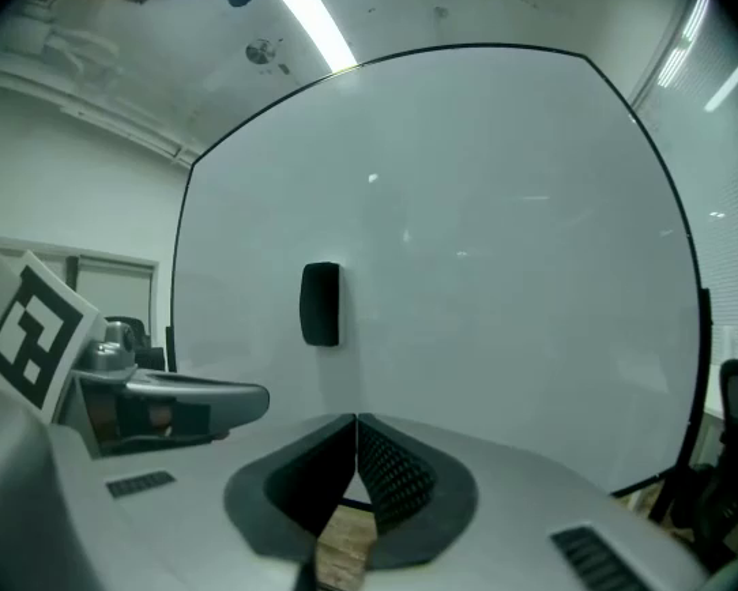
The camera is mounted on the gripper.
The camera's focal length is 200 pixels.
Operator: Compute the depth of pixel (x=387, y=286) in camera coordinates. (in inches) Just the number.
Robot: 10.3
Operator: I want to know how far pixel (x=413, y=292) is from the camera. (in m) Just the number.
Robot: 0.251
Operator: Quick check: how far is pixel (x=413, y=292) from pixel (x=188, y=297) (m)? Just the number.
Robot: 0.529
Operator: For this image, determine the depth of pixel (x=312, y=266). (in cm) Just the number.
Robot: 26.1
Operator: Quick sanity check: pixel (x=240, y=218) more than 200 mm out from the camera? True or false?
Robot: true
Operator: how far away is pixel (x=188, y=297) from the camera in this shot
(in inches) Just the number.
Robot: 16.1
